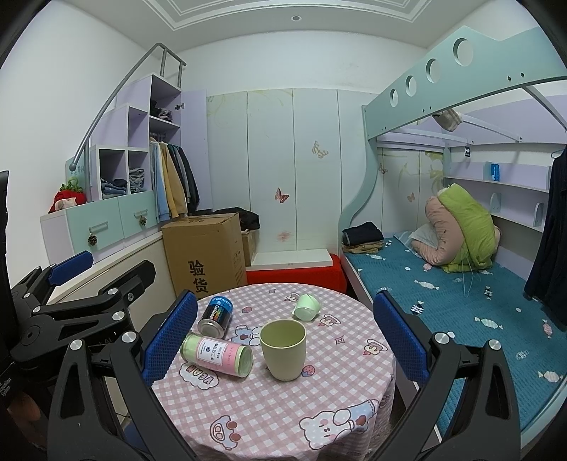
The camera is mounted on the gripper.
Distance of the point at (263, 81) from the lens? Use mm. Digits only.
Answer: 1636
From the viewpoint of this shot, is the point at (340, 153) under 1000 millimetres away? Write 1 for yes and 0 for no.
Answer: 0
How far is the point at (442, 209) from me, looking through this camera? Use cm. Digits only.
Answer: 129.4
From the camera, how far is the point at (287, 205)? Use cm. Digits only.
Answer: 189.8
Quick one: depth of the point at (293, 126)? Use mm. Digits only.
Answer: 1727
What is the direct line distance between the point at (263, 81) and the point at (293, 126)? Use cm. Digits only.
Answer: 52.8
